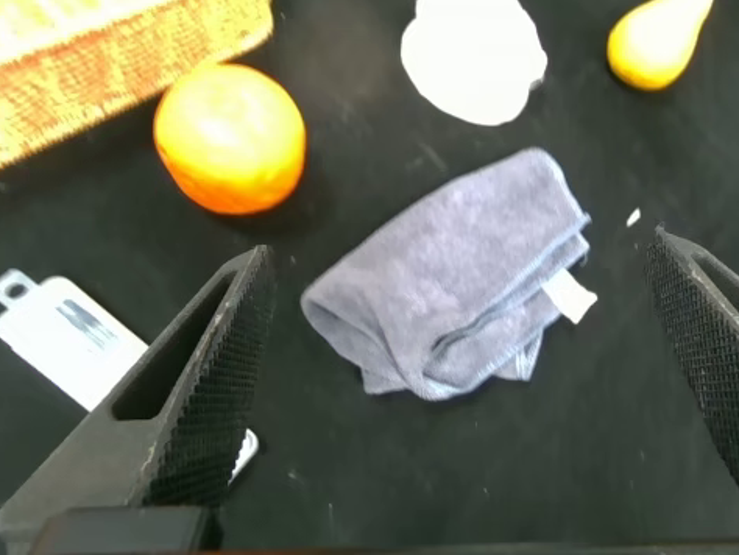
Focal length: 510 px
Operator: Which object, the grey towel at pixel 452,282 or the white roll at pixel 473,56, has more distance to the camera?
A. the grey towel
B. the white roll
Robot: B. the white roll
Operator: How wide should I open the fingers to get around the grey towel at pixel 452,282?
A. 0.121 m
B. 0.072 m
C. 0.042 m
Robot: A. 0.121 m
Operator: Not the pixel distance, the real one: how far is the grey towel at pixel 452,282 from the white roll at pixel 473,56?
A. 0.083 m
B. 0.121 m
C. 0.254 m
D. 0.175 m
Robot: D. 0.175 m
